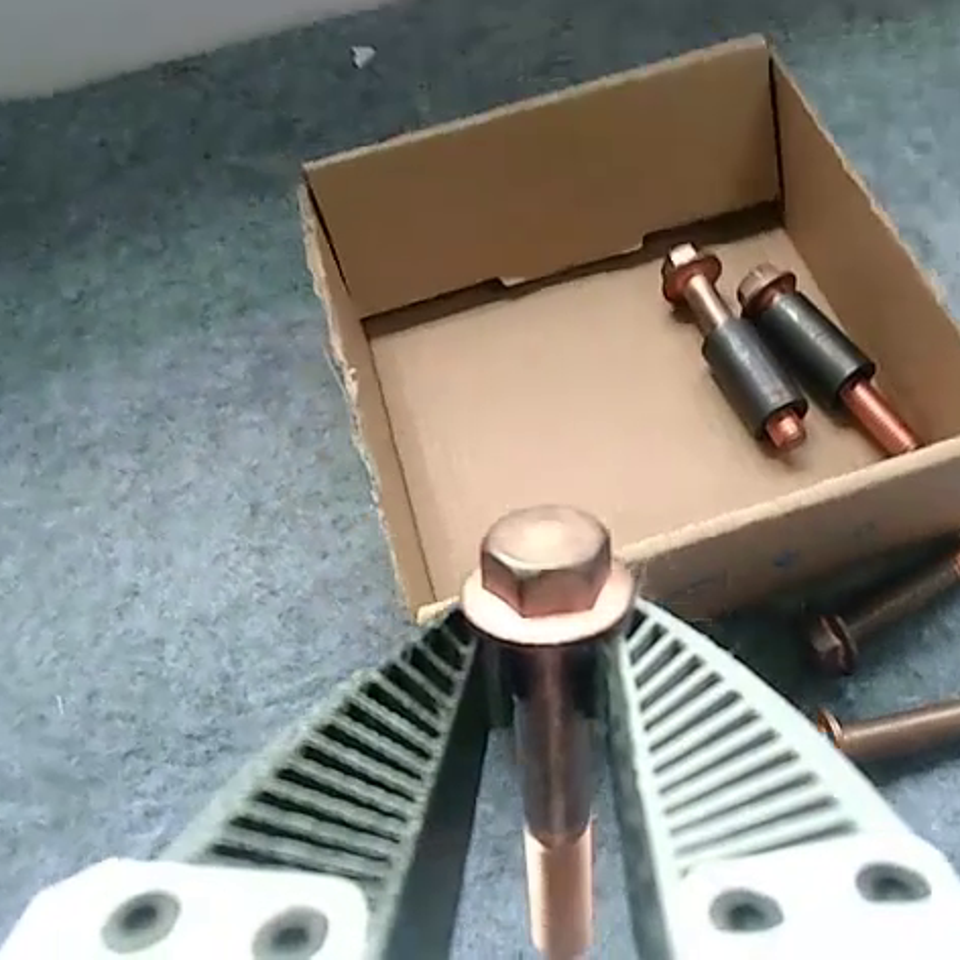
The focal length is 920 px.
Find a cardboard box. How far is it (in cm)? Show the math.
Position in the image: (517, 361)
Edges: (592, 84), (741, 604)
Size in the image = √((741 - 592)² + (604 - 84)²) = 541 px
Physical size ≈ 16.1 cm
Depth = focal length · physical size / size in the image = 920 · 16.1 / 541 = 27.4 cm
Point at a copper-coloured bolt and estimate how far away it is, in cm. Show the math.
Position in the image: (802, 334)
Edges: (809, 381), (851, 343)
Size in the image = √((851 - 809)² + (381 - 343)²) = 57 px
Physical size ≈ 1.6 cm
Depth = focal length · physical size / size in the image = 920 · 1.6 / 57 = 25.8 cm
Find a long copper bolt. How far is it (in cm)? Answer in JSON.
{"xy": [838, 635], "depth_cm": 23.3}
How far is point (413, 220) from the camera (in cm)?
28.7
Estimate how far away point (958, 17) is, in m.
0.369
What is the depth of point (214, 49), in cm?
39.4
